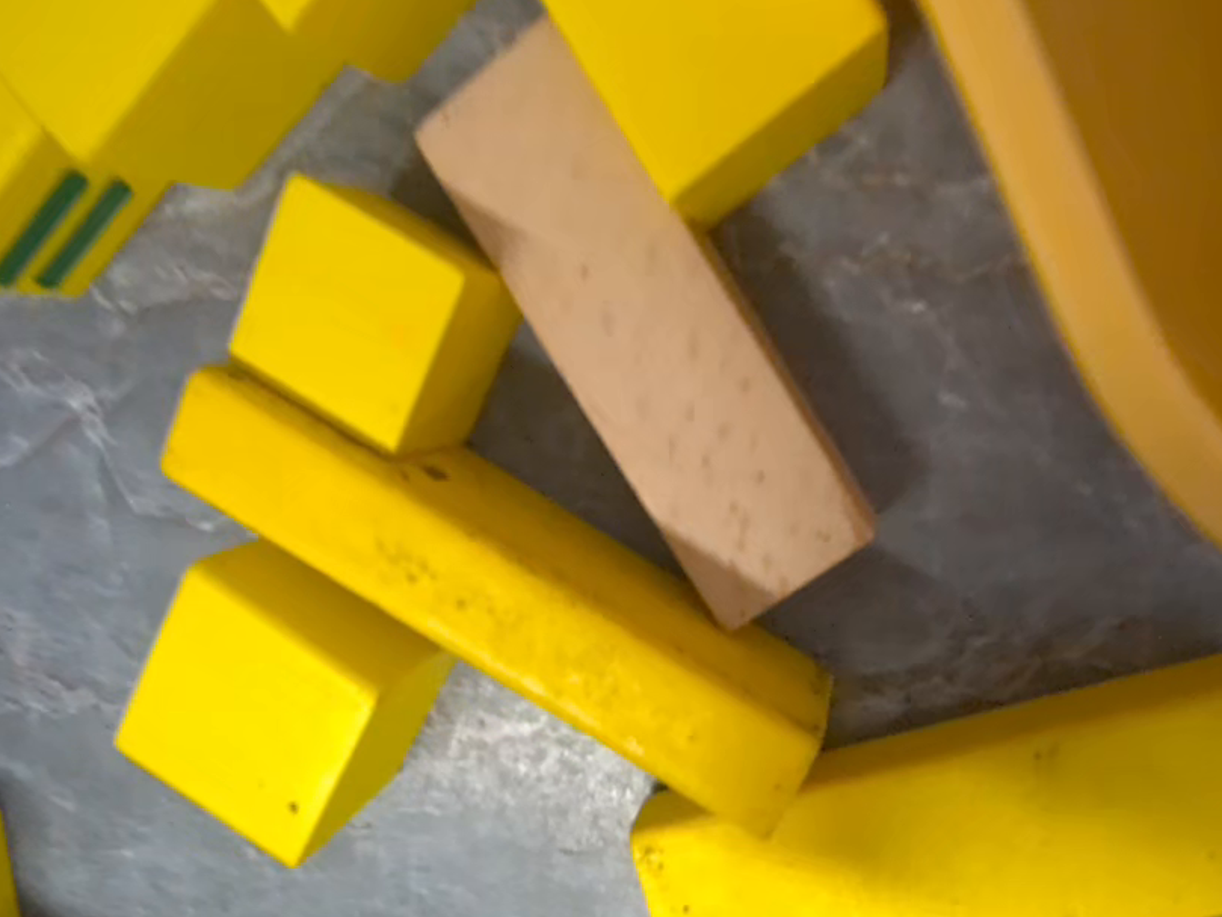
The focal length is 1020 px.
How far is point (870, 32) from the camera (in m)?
0.109
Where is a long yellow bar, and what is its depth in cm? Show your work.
Pixel: (431, 537)
Opposite edges: (187, 387), (810, 765)
Apparent size = √((810 - 187)² + (765 - 387)²) = 729 px
True size ≈ 8.9 cm
Depth = focal length × true size / apparent size = 1020 × 8.9 / 729 = 12.5 cm
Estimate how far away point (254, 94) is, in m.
0.136
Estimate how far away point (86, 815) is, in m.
0.179
